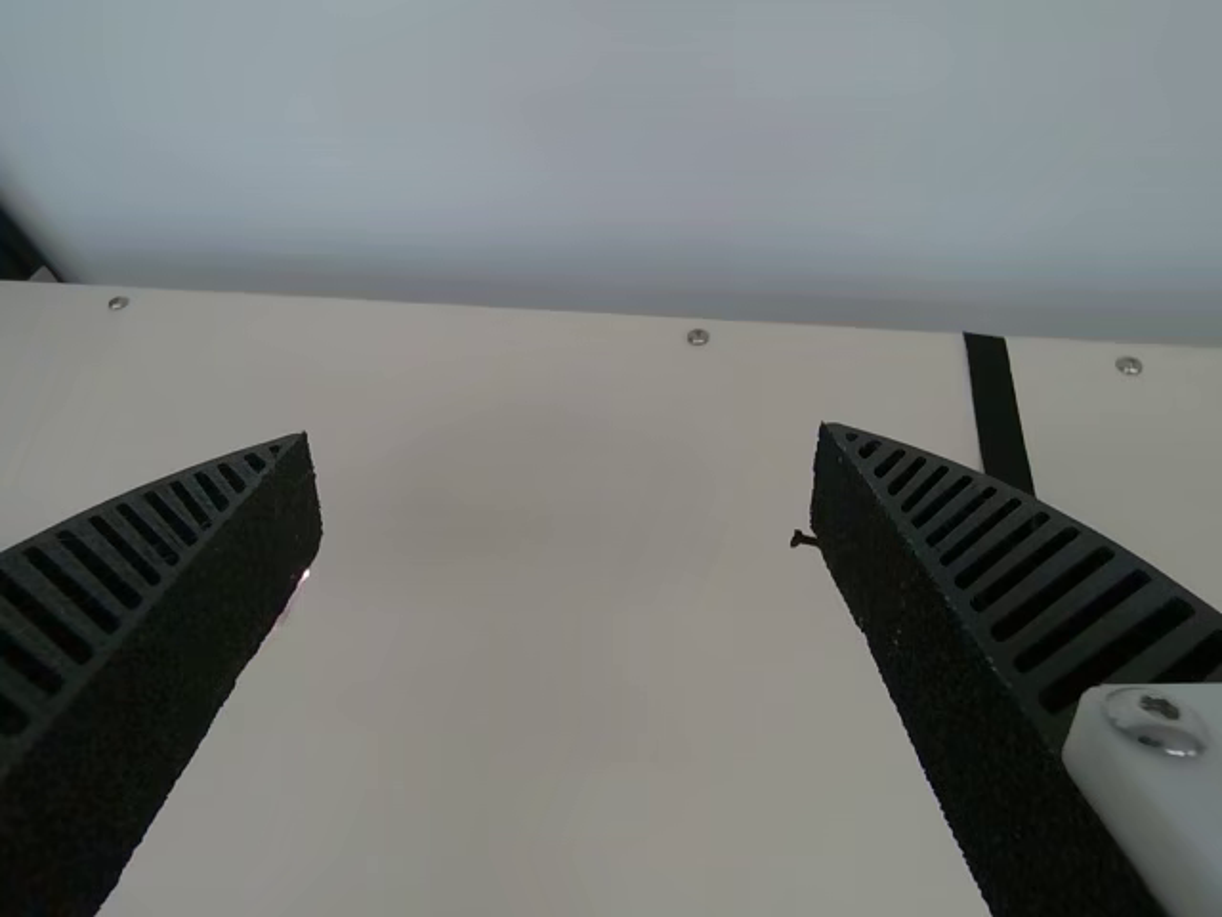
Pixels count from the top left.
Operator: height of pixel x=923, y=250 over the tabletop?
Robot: 2.6 centimetres
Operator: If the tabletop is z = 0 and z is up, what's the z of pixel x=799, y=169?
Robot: 8.0 centimetres
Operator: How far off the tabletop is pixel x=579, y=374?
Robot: 0.0 centimetres
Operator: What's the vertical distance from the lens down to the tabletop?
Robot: 34.4 centimetres
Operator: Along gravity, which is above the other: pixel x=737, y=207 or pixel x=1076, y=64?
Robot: pixel x=1076, y=64
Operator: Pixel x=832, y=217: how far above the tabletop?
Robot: 4.8 centimetres
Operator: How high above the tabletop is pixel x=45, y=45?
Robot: 16.1 centimetres
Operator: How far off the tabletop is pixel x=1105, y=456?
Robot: 0.0 centimetres
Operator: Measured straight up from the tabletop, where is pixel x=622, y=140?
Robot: 9.7 centimetres
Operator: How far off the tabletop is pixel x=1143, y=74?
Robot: 13.6 centimetres
